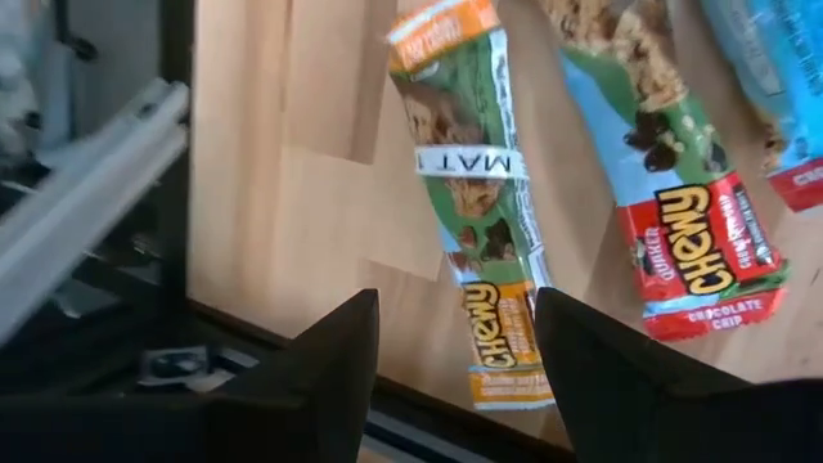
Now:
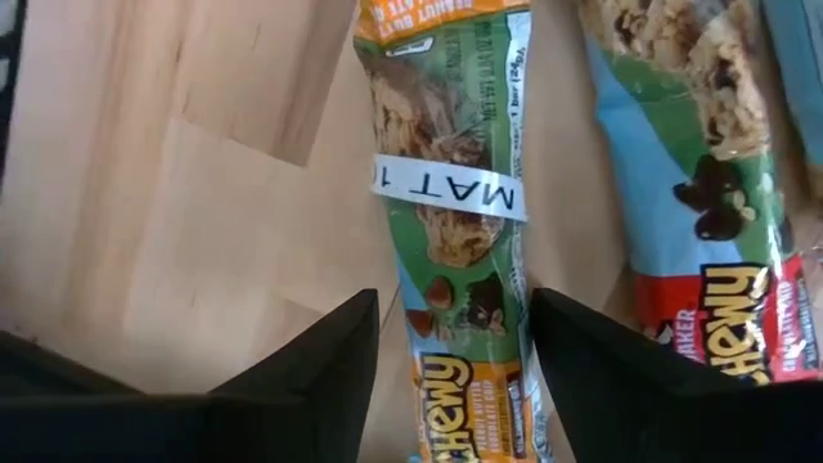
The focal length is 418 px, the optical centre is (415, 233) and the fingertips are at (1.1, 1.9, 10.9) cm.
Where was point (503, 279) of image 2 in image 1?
[510, 222]
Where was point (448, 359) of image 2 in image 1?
[481, 285]
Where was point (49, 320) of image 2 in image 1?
[224, 293]
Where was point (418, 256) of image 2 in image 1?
[450, 214]
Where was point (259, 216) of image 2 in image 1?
[346, 204]
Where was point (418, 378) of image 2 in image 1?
[463, 302]
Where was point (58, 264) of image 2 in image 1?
[226, 257]
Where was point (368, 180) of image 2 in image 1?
[413, 167]
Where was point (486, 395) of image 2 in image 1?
[512, 309]
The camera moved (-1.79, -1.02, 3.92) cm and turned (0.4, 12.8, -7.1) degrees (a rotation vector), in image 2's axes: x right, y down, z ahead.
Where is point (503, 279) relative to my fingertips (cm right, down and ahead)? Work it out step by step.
Match in image 1: (510, 222)
Lens distortion: small
With the camera's turn undone = (510, 222) rotated by (-0.4, -12.8, 7.1) degrees = (416, 231)
Disparity in x = 416 - 503 = -87 px
Pixels from centre = 416 - 415 = 1 px
Depth = (focal length * move right - pixels from centre * move ahead) / disparity = (418 * (-1.79) - 1 * 3.92) / (-87) = (-748.22 - 3.92) / (-87) = -752.14 / (-87) = 8.6 cm
Right of the camera = (x - centre x) * depth / focal length = (503 - 415) * 8.6 / 418 = 1.8 cm
Down from the camera = (y - centre y) * depth / focal length = (279 - 233) * 8.6 / 418 = 0.9 cm
Offset = (right, down, depth) - fingertips = (1.8, 0.9, 8.6) - (1.1, 1.9, 10.9) = (0.7, -1.0, -2.3) cm
Between the fingers? maybe
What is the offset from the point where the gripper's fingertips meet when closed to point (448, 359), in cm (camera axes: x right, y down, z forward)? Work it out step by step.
Match in image 1: (481, 285)
Lens distortion: small
With the camera's turn undone = (481, 285) rotated by (-0.4, -12.8, 7.1) degrees = (380, 289)
Disparity in y = 289 - 359 = -70 px
Pixels from centre = 289 - 233 = 56 px
Depth = (focal length * move down - pixels from centre * move ahead) / disparity = (418 * (-1.02) - 56 * 3.92) / (-70) = (-426.36 - 219.52) / (-70) = -645.88 / (-70) = 9.2 cm
Right of the camera = (x - centre x) * depth / focal length = (448 - 415) * 9.2 / 418 = 0.7 cm
Down from the camera = (y - centre y) * depth / focal length = (359 - 233) * 9.2 / 418 = 2.8 cm
Offset = (right, down, depth) - fingertips = (0.7, 2.8, 9.2) - (1.1, 1.9, 10.9) = (-0.4, 0.9, -1.7) cm
Between the fingers? yes
